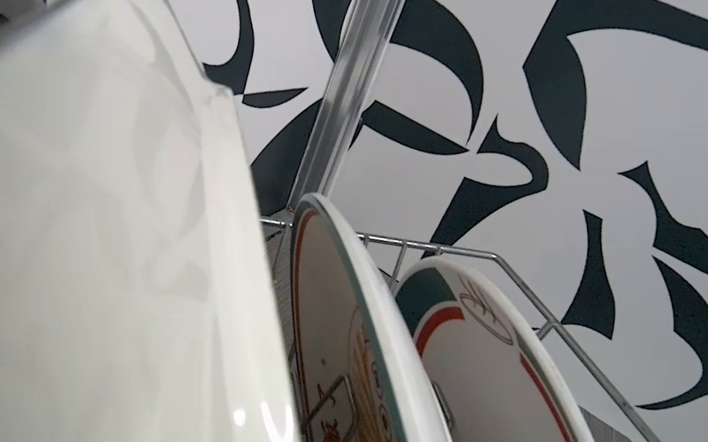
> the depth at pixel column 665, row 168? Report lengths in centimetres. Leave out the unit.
44.2
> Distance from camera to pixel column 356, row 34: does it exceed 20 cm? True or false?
True
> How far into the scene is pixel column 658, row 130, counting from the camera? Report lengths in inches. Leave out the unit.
17.2
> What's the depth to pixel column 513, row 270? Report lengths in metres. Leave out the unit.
0.517
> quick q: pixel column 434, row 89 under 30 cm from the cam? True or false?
False
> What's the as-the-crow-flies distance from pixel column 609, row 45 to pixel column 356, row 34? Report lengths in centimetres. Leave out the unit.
22.3
